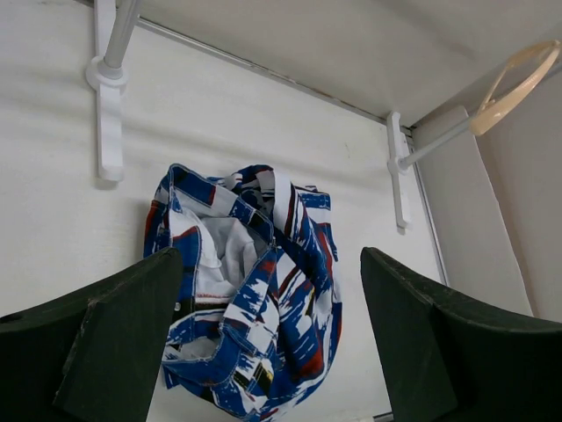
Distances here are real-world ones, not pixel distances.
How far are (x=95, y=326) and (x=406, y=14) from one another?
0.812m

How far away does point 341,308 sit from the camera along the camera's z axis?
61.8 centimetres

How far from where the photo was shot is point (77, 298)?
0.089m

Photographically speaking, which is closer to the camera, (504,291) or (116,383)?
(116,383)

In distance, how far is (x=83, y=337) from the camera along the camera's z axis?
2.98 inches

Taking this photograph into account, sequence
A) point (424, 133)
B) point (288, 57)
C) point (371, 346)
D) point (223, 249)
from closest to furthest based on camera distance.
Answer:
point (223, 249), point (371, 346), point (288, 57), point (424, 133)

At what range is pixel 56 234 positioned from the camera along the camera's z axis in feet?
1.433

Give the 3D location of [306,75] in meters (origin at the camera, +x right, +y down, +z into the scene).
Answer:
(0.057, -0.341, 0.830)

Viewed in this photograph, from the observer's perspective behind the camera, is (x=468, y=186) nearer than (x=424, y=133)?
Yes

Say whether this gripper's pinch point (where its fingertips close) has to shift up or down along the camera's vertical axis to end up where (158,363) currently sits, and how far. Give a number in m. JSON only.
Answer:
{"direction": "down", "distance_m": 0.036}

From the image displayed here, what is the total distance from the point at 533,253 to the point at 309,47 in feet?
2.380

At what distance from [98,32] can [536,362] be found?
0.678m

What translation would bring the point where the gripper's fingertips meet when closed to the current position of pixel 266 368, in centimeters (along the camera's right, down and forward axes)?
(-1.6, 17.7, 28.5)

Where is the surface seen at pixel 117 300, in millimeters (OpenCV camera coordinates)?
(-44, 22, 91)

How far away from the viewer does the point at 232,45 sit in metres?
0.727

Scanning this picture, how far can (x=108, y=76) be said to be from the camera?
1.701ft

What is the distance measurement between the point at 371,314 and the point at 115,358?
89mm

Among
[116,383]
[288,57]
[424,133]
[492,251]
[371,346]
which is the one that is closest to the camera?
[116,383]

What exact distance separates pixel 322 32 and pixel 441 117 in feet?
1.674

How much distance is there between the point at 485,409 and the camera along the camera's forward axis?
0.209 ft

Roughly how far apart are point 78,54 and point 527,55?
0.746 metres

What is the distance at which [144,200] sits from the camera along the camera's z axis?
0.515m

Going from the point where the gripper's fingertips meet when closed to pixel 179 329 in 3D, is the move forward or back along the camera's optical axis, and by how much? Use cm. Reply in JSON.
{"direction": "forward", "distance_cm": 27.0}

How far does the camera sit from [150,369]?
11.3cm

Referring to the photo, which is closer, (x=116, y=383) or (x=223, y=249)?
(x=116, y=383)

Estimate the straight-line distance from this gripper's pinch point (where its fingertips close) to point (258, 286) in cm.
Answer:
33.0

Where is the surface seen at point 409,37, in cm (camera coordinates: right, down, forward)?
(27.8, -39.3, 75.0)
